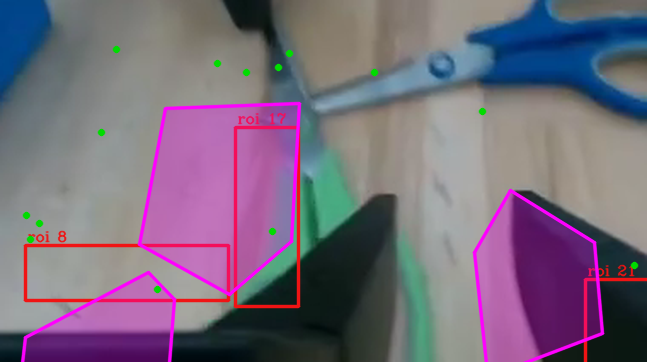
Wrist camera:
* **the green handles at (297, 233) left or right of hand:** left
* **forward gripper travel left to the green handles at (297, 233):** 3 in
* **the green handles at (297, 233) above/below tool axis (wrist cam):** 2 in down
